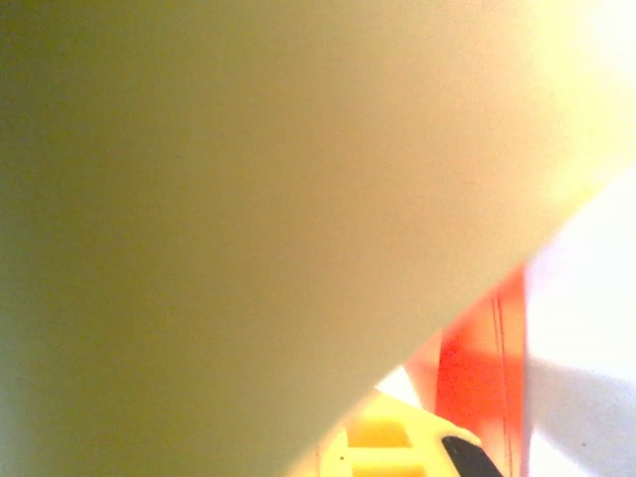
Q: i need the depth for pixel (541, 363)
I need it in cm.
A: 9 cm.
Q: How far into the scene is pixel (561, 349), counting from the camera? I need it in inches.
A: 3 in.
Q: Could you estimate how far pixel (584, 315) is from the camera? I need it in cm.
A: 8 cm.
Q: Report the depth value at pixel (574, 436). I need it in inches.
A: 3 in.
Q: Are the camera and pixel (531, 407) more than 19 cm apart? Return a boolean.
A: False
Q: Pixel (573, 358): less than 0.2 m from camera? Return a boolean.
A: True
